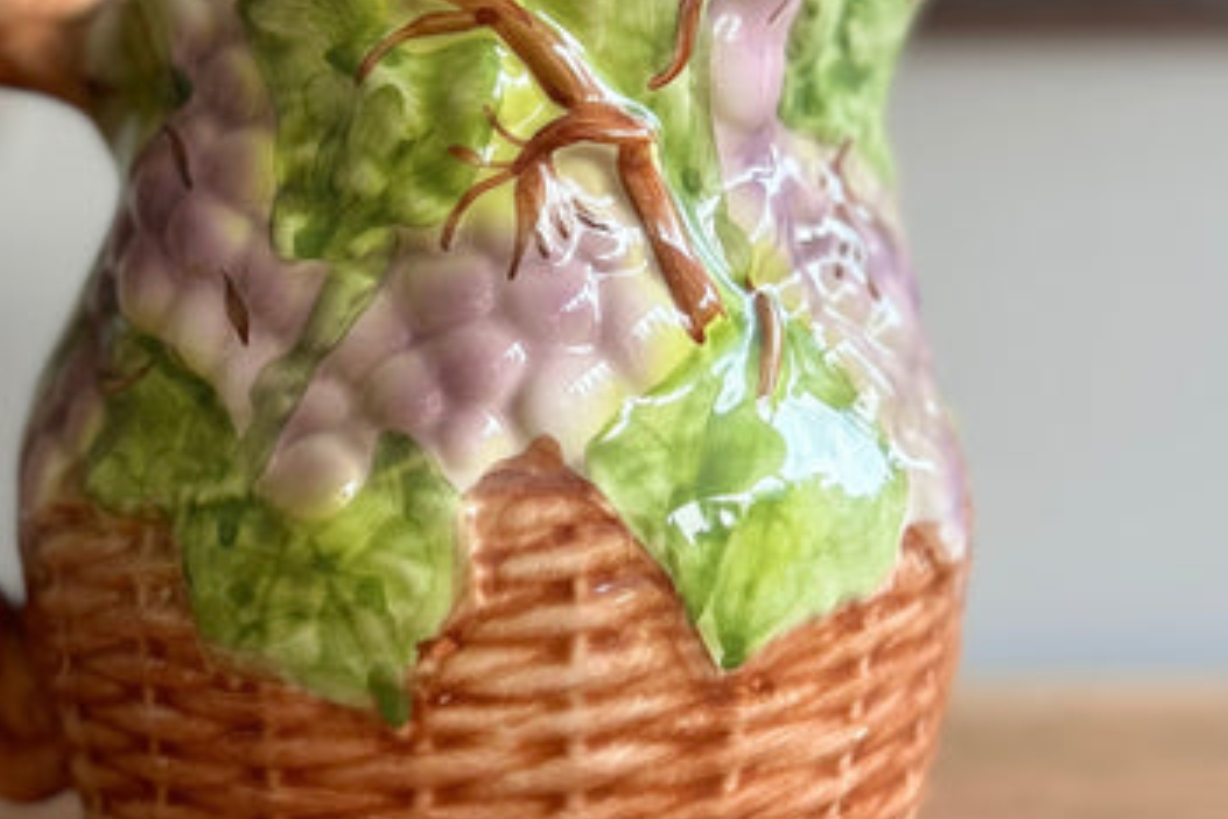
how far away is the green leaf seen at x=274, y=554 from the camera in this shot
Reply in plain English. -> The green leaf seen at x=274, y=554 lies at roughly 0.420 m from the camera.
